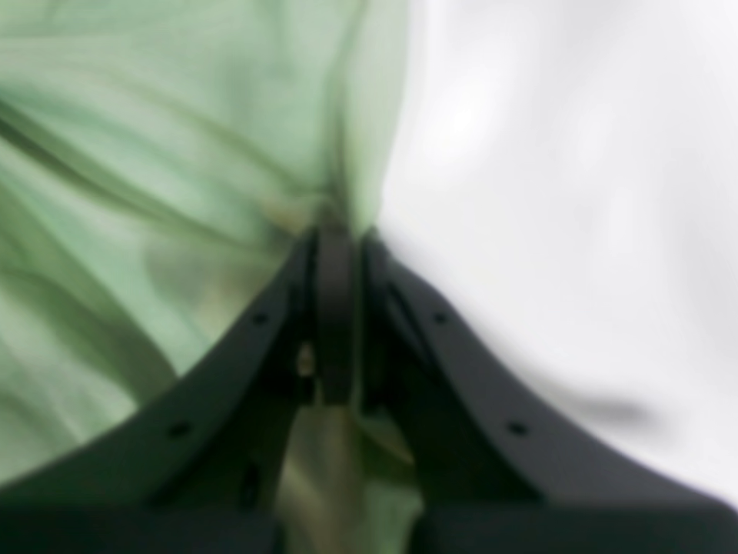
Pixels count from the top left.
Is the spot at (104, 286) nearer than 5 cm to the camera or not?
no
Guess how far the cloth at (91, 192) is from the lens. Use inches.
5.1 in
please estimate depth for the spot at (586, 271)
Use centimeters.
10.8 cm
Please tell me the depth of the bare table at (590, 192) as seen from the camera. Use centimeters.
10.7 cm
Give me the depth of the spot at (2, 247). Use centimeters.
13.4 cm
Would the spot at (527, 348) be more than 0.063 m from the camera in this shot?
yes
